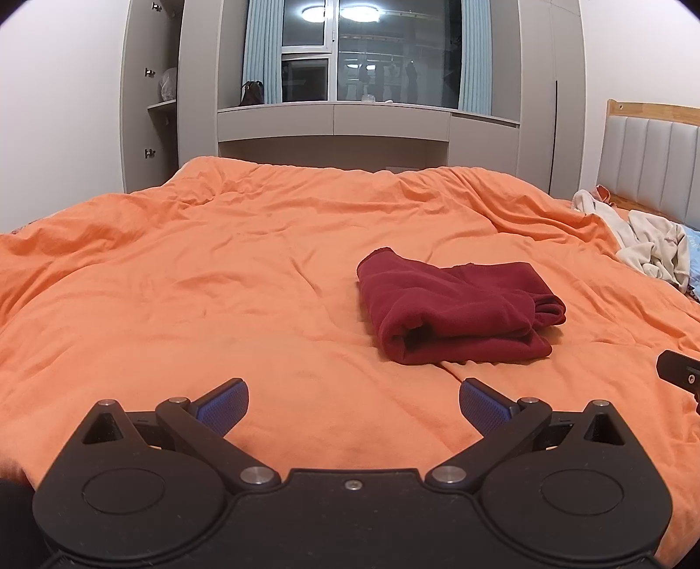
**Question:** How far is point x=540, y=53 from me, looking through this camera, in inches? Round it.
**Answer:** approx. 55 in

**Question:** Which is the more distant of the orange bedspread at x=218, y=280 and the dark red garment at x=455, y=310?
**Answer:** the orange bedspread

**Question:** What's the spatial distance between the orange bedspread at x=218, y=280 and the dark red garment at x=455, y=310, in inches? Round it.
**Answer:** approx. 15 in

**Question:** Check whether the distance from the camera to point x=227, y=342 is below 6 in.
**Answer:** no

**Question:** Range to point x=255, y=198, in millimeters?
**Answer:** approx. 1066 mm

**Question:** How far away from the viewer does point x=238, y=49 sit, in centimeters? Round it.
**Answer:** approx. 166 cm

